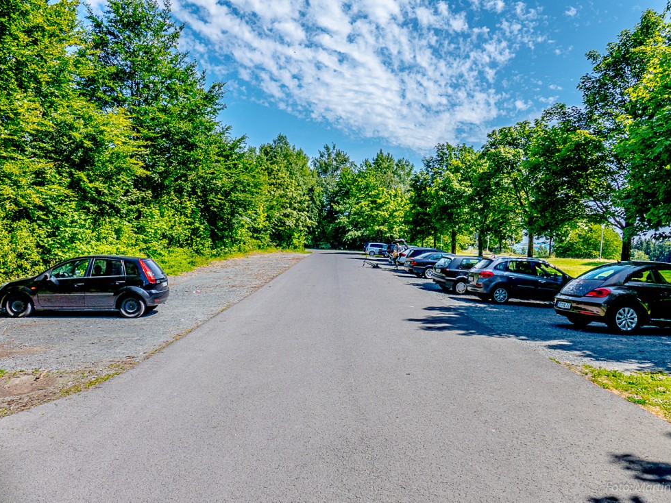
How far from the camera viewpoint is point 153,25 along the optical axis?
86.0 ft

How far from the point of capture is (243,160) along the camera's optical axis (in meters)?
37.9

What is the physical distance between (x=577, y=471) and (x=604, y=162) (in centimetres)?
1954

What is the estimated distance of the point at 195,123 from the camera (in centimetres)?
2778

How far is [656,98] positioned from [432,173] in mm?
30693

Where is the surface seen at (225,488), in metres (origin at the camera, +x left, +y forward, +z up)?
(0.86, 3.04, -1.86)

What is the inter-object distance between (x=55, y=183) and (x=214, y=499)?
1621 centimetres

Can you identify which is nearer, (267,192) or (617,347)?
(617,347)

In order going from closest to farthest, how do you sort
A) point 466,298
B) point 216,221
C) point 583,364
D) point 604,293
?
1. point 583,364
2. point 604,293
3. point 466,298
4. point 216,221

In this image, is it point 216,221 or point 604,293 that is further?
point 216,221

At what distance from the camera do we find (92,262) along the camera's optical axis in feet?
34.1

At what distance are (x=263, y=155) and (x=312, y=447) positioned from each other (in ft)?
256

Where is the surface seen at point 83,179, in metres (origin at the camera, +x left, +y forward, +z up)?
(11.14, 17.44, 3.22)

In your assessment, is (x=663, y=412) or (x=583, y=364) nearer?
(x=663, y=412)

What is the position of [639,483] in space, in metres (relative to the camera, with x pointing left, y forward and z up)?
(-2.51, 3.07, -1.91)

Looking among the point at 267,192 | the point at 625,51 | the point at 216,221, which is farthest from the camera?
the point at 267,192

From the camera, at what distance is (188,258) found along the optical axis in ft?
87.4

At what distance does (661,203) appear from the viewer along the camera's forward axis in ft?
36.2

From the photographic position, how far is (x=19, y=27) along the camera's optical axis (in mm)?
12993

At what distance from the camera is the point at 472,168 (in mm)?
33911

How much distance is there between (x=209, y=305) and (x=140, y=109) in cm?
1850

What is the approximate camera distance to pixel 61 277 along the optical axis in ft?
33.2

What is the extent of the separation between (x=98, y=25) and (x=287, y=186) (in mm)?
38565
